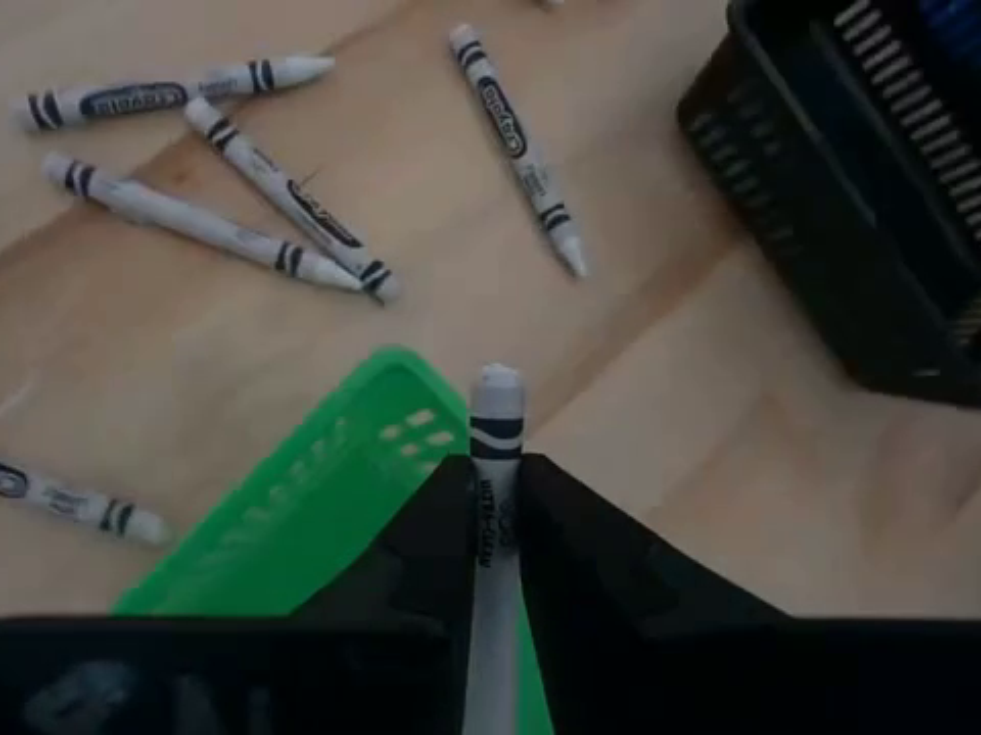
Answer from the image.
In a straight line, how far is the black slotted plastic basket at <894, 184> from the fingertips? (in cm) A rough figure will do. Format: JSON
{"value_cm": 26}
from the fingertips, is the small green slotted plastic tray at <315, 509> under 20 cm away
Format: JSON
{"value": true}
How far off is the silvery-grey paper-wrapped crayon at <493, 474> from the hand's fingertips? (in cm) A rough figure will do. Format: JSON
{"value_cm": 1}
